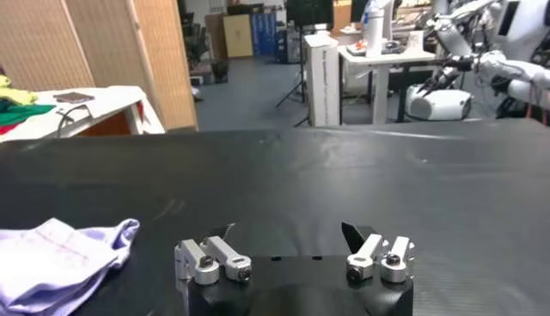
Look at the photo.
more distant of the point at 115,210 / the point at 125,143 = point at 125,143
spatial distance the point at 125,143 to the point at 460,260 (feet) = 2.1
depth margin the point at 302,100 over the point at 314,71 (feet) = 7.9
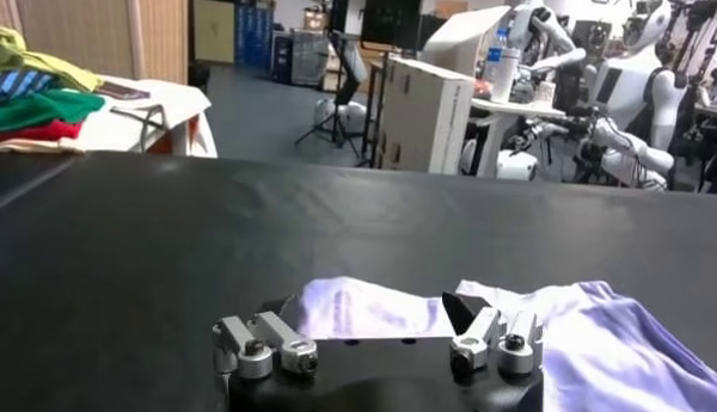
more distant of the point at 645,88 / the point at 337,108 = point at 337,108
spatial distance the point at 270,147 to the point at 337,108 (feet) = 2.5
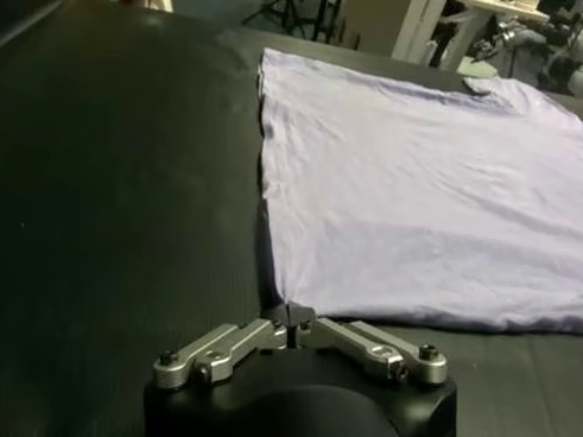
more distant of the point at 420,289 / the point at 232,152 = point at 232,152
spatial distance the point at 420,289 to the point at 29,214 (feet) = 0.9
